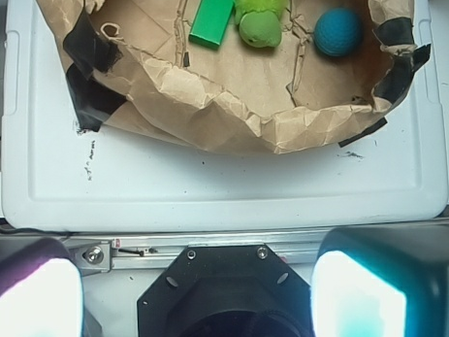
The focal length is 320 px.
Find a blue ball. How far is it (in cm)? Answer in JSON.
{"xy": [337, 32], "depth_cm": 26.5}
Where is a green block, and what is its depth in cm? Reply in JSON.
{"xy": [212, 12], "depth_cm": 29.1}
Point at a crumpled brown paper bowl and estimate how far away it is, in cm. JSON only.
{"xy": [210, 106], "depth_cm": 18.9}
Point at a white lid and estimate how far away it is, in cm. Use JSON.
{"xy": [220, 182], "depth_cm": 29.0}
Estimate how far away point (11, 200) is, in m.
0.288
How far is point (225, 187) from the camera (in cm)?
29.0
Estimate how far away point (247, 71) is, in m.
0.302
